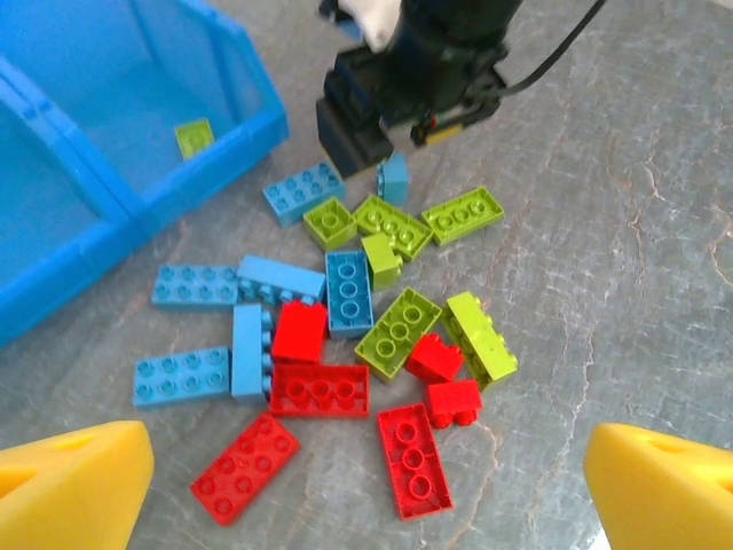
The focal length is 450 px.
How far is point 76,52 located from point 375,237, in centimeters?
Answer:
36 cm
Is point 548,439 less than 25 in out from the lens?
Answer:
Yes
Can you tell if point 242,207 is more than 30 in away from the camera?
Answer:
No
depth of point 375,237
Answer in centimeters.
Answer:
34 cm
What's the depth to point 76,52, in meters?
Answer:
0.44 m
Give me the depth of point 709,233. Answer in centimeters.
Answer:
38 cm
